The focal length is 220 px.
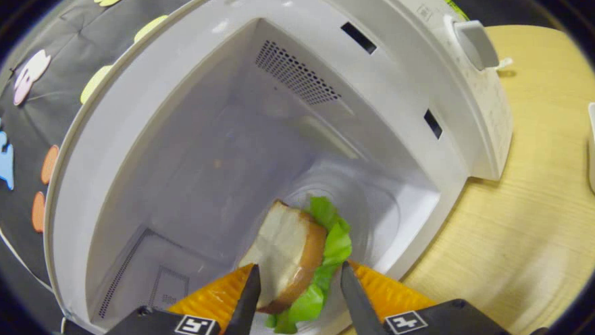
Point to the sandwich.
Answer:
[294,255]

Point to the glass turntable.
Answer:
(375,216)

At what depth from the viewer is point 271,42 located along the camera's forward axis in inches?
3.97

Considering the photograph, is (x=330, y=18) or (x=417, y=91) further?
(x=417, y=91)

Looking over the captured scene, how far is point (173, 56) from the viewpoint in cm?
7.4

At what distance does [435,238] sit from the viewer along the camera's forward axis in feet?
0.535

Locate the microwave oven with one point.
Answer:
(234, 135)

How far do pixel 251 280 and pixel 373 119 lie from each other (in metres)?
0.130

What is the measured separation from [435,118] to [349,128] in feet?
0.211

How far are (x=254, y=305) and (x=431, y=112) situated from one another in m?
0.173

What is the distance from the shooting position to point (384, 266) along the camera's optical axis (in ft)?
0.474

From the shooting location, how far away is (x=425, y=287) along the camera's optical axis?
5.37 inches

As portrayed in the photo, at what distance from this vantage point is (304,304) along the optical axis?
108 millimetres

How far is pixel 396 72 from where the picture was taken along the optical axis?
10.6cm

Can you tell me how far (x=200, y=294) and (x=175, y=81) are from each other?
0.118 m

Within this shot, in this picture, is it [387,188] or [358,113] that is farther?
[387,188]

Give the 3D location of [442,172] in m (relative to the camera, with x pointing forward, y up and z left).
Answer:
(0.140, -0.003, -0.111)

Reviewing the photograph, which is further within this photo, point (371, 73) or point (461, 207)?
point (461, 207)

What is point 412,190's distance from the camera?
171 millimetres

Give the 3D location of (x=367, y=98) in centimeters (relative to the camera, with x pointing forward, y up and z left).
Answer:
(10.9, 4.3, -3.8)
